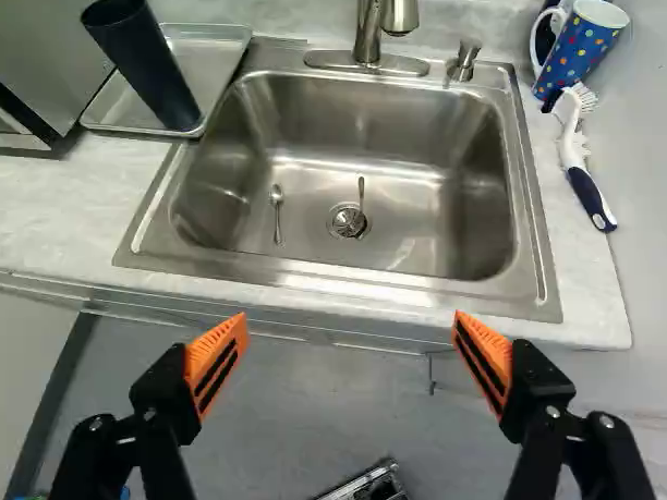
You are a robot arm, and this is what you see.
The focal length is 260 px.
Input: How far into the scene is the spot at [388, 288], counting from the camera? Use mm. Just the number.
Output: 356
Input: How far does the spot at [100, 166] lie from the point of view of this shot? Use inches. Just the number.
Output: 18.4
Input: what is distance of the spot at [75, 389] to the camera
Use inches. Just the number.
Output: 43.2
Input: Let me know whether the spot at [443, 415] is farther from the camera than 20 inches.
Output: yes
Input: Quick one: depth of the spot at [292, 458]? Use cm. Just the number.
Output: 98.1
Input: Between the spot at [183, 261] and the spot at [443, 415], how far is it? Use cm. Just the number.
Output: 112.9
